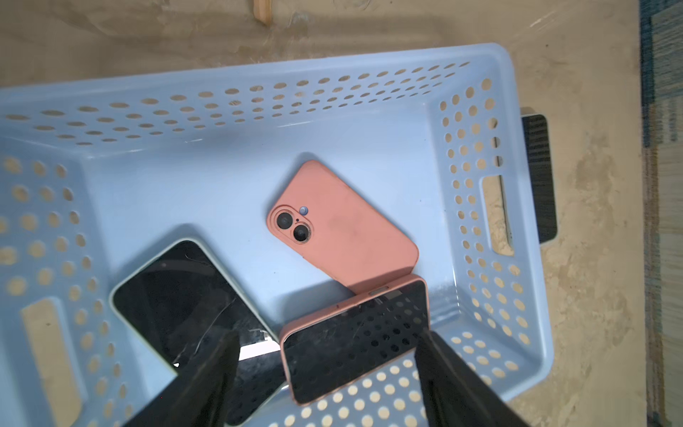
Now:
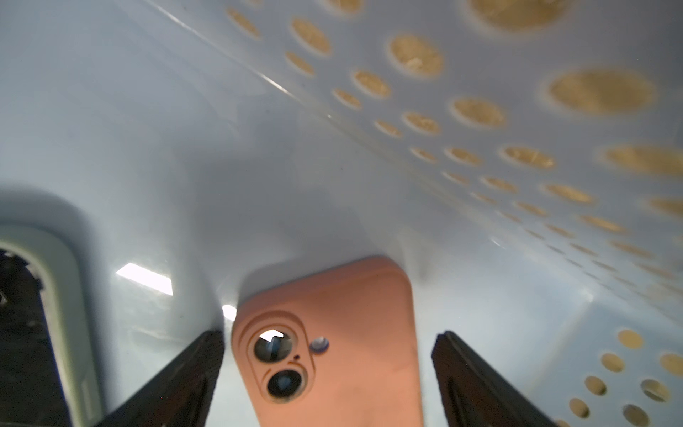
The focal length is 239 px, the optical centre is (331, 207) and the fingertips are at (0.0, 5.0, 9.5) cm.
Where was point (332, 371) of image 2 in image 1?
[317, 216]
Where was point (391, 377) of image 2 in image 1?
[347, 203]
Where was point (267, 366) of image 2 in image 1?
[288, 229]
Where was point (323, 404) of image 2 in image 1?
[325, 232]
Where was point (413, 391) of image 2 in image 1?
[363, 203]
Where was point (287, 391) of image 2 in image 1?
[305, 235]
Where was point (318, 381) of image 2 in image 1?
[315, 224]
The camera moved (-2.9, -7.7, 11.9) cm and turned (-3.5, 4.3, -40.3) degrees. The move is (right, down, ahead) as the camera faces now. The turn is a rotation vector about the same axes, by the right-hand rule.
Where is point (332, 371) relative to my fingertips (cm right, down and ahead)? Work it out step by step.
Same point in image 1: (317, 216)
Lens distortion: small
With the camera's turn undone = (317, 216) rotated by (3.5, -4.3, 40.3) degrees = (303, 185)
Parallax in y = 185 − 371 = -186 px
Pixels from centre = 185 − 207 = -22 px
Depth = (focal length × move down − pixels from centre × move ahead) ÷ parallax = (239 × (-7.7) − (-22) × 11.9) ÷ (-186) = (-1840.3 − (-261.8)) ÷ (-186) = -1578.5 ÷ (-186) = 8.5 cm
Right of the camera ≈ 0.1 cm
Down from the camera ≈ 5.5 cm
Offset = (right, down, depth) − fingertips = (0.1, 5.5, 8.5) − (0.0, 5.0, 9.5) = (0.1, 0.5, -1.0) cm
Between the fingers? yes
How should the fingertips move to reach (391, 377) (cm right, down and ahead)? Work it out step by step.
Same point in image 1: (347, 203)
Lens distortion: small
With the camera's turn undone = (347, 203) rotated by (3.5, -4.3, 40.3) degrees = (334, 195)
Parallax in y = 195 − 377 = -182 px
Pixels from centre = 195 − 207 = -12 px
Depth = (focal length × move down − pixels from centre × move ahead) ÷ parallax = (239 × (-7.7) − (-12) × 11.9) ÷ (-182) = (-1840.3 − (-142.8)) ÷ (-182) = -1697.5 ÷ (-182) = 9.3 cm
Right of the camera ≈ 2.4 cm
Down from the camera ≈ 6.2 cm
Offset = (right, down, depth) − fingertips = (2.4, 6.2, 9.3) − (0.0, 5.0, 9.5) = (2.4, 1.2, -0.2) cm
Between the fingers? maybe
